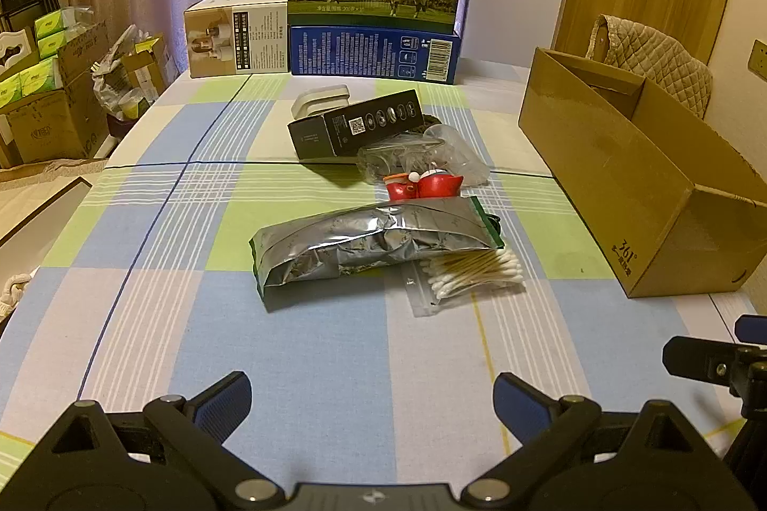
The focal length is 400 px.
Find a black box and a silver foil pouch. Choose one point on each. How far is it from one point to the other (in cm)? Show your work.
Black box: pixel (341, 131), depth ~ 36.5 cm
Silver foil pouch: pixel (344, 241), depth ~ 27.0 cm
Offset across the image ~ 11.8 cm
Depth offset = 36.5 - 27.0 = 9.5 cm
Total distance = sqrt(offset across the image**2 + depth offset**2) = sqrt(11.8**2 + 9.5**2) = 15.1 cm
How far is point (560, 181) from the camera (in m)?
0.43
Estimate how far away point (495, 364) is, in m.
0.27
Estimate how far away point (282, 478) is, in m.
0.21
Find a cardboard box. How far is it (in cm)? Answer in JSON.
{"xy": [677, 212], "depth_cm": 24.4}
